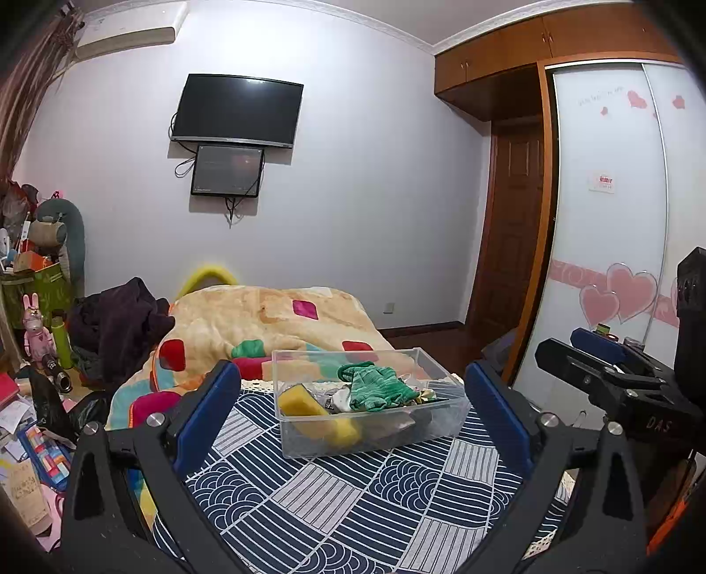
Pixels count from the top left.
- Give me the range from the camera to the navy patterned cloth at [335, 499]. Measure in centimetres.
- I'd estimate 22.1 centimeters.
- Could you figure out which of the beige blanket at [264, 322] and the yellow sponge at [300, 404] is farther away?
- Probably the beige blanket.
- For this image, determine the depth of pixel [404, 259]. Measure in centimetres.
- The camera is 203.5 centimeters from pixel [404, 259].
